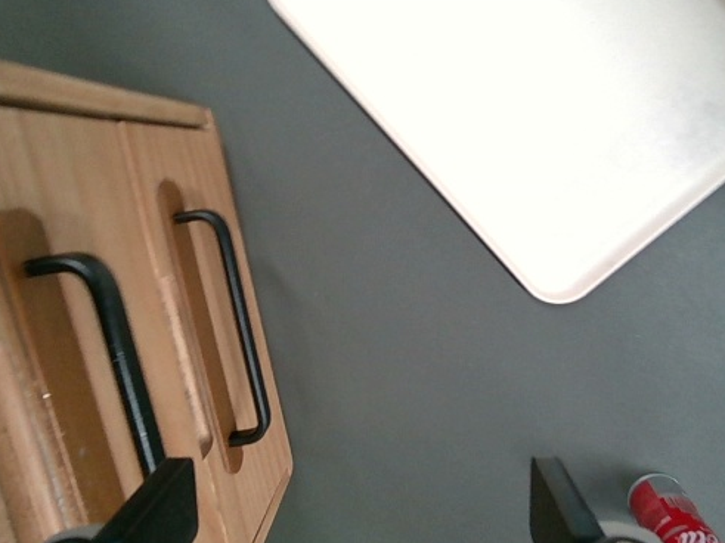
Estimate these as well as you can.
1. Compared with the spot at pixel (349,446), is the tray seen at (535,83) closer to the camera? Answer yes or no.
yes
2. Work out how far the spot at pixel (188,158) is from the camera's viewpoint. In inches, please. Just the number.
16.7
3. Please tell me the depth of the spot at pixel (251,102) as seen from the camera. In inches, please. Just the number.
19.4
4. So how far away from us is the spot at pixel (558,489) in this picture (inches)? Just the number.
4.6
